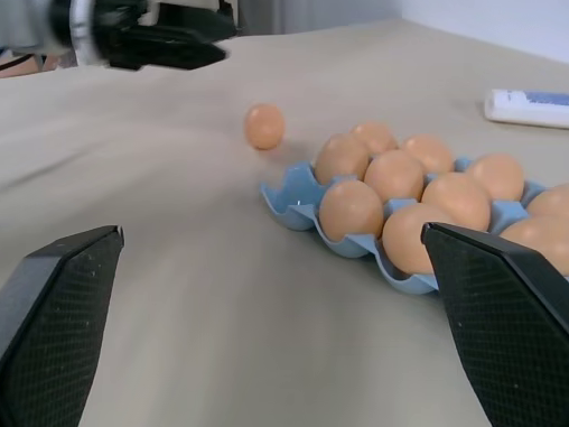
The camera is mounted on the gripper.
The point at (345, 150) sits 32.4 cm from the camera.
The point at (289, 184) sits 31.9 cm from the camera.
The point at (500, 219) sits 28.1 cm from the camera.
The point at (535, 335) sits 6.9 cm from the camera.
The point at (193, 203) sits 34.1 cm from the camera.
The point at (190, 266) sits 28.3 cm from the camera.
